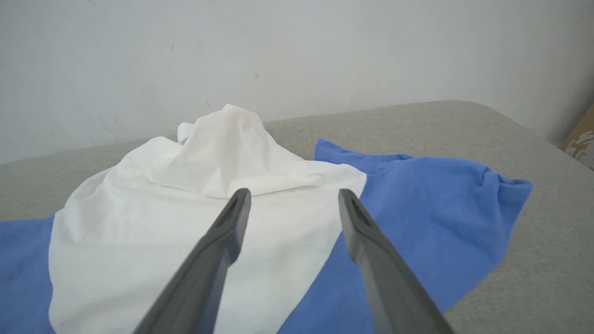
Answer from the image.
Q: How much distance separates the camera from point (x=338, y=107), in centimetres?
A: About 57.0 cm from the camera.
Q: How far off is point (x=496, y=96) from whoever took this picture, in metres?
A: That's 0.590 m.
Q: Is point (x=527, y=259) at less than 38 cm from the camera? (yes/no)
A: yes
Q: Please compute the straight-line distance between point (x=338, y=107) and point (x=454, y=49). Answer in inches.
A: Estimated: 11.2 in.
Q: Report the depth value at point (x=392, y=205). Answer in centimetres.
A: It's 20.6 cm away.
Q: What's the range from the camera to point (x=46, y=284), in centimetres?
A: I'd estimate 19.4 cm.
